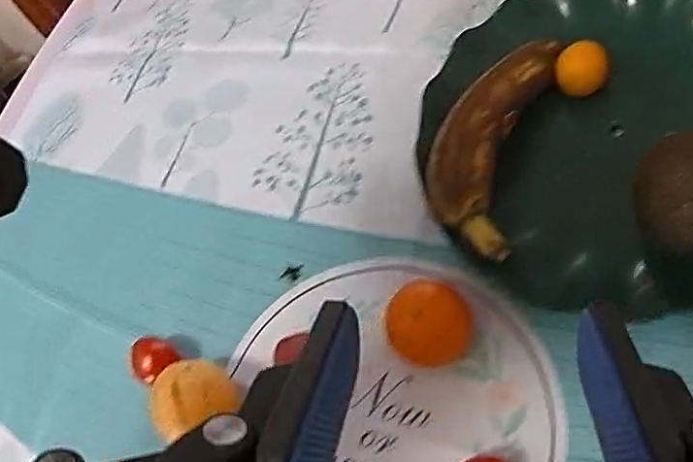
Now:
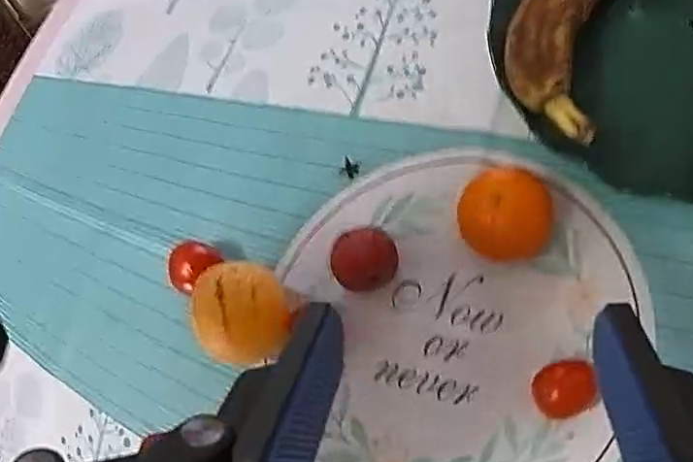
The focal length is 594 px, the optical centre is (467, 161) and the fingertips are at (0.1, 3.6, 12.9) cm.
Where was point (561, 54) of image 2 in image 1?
[480, 174]
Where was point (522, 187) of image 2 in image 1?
[444, 299]
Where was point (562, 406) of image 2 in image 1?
out of view
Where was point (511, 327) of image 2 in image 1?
[436, 424]
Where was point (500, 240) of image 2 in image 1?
[425, 346]
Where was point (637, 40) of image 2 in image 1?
[559, 147]
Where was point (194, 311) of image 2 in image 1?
[154, 404]
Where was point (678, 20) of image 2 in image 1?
[600, 126]
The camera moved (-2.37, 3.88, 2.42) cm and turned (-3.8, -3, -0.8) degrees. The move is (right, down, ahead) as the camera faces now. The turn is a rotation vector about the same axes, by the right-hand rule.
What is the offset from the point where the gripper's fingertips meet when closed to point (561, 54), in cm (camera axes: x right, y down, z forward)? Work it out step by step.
In image 1: (480, 174)
Lens distortion: small
Corrected for the turn = (480, 174) rotated by (3.8, 3, 0.8) degrees = (511, 135)
Disparity in y = 135 − 54 = 81 px
Pixels from centre = 135 − 161 = -26 px
Depth = (focal length × move down − pixels from centre × move ahead) ÷ disparity = (594 × 3.88 − (-26) × 2.42) ÷ 81 = (2304.72 − (-62.92)) ÷ 81 = 2367.64 ÷ 81 = 29.2 cm
Right of the camera = (x − centre x) × depth ÷ focal length = (561 − 467) × 29.2 ÷ 594 = 4.6 cm
Down from the camera = (y − centre y) × depth ÷ focal length = (54 − 161) × 29.2 ÷ 594 = -5.3 cm
From the fingertips = (right, down, depth) − fingertips = (4.6, -5.3, 29.2) − (0.1, 3.6, 12.9) = (4.5, -8.9, 16.3) cm
If I closed now, would that point be between the fingertips? no
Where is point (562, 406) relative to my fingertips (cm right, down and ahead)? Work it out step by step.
In image 1: out of view, so can't triangulate
Depth by eye ≈ 23.2 cm
Right of the camera ≈ 4.0 cm
Down from the camera ≈ 10.3 cm
From the fingertips = (right, down, depth) − fingertips = (4.0, 10.3, 23.2) − (0.1, 3.6, 12.9) = (3.9, 6.7, 10.3) cm
If I closed now, would that point be between the fingertips? no
